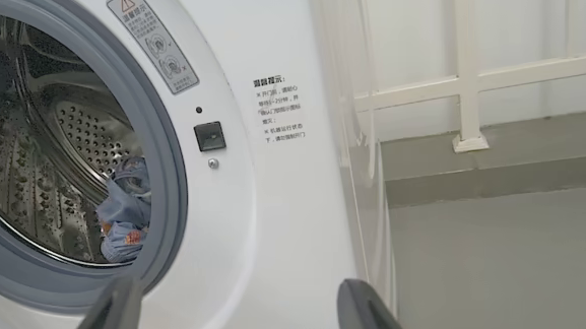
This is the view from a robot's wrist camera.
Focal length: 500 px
(1) How far from the spot at (61, 152) is the spot at (408, 90), in centimeters?
Solution: 72.5cm
(2) Could you estimate how far the spot at (33, 48) is from the camera, in centimeters?
Solution: 69.3cm
(3) Of the spot at (188, 266) and the spot at (555, 83), which has the smaller depth?
Solution: the spot at (188, 266)
(4) the depth at the spot at (58, 99), in centimeters?
Solution: 73.1cm
(5) Say which is nearer to the lens: the spot at (61, 152) or the spot at (517, 154).
Solution: the spot at (61, 152)
(6) Please compute the straight-line distance between the spot at (33, 48) and the spot at (555, 83). In centimeters, please.
Solution: 106.0cm
